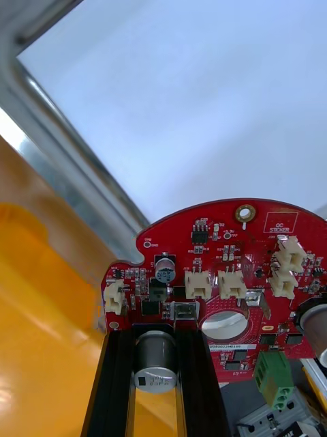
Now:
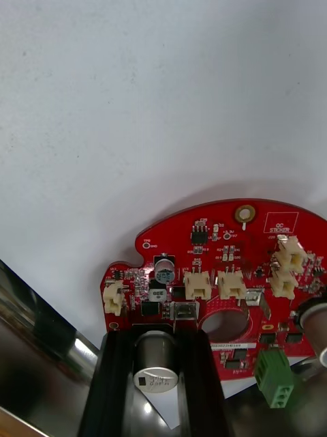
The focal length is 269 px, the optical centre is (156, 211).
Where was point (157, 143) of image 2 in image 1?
[198, 116]
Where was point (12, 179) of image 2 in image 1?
[129, 137]
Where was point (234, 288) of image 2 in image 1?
moved
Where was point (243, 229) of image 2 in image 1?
moved
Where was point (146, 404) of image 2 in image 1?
hidden
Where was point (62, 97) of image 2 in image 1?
[155, 96]
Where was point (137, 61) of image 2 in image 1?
[190, 78]
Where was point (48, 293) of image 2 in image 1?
[140, 202]
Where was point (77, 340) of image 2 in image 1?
hidden
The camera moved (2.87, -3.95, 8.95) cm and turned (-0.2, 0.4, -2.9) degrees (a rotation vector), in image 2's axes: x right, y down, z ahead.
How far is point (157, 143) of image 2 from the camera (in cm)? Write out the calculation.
Match in image 1: (198, 116)
Lens distortion: small
Corrected for the turn = (198, 116) rotated by (0.2, -0.4, 2.9) degrees = (201, 117)
Disparity in x = 201 - 157 = 44 px
Pixels from centre = 201 - 156 = 45 px
Depth = (focal length * move right - pixels from centre * move ahead) / disparity = (269 * 2.87 - 45 * 8.95) / 44 = (772.03 - 402.75) / 44 = 369.28 / 44 = 8.4 cm
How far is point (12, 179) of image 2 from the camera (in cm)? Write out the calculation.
Match in image 1: (129, 137)
Lens distortion: small
Corrected for the turn = (129, 137) rotated by (0.2, -0.4, 2.9) degrees = (131, 135)
Disparity in x = 131 - 12 = 119 px
Pixels from centre = 131 - 156 = -25 px
Depth = (focal length * move right - pixels from centre * move ahead) / disparity = (269 * 2.87 - (-25) * 8.95) / 119 = (772.03 - (-223.75)) / 119 = 995.78 / 119 = 8.4 cm
